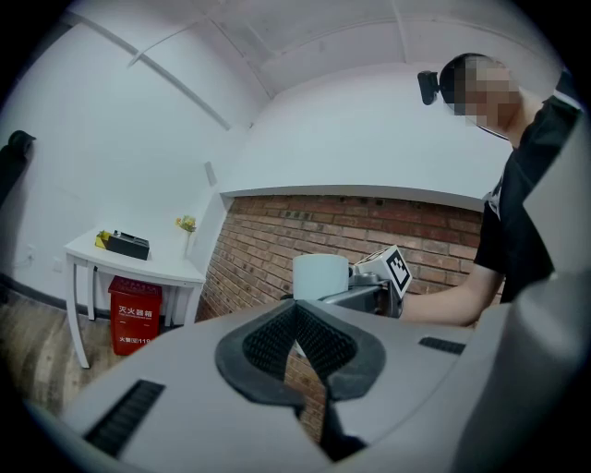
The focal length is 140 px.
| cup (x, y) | 319,276 |
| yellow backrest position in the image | yellow backrest not visible |
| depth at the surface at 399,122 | 52.3 cm |
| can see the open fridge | no |
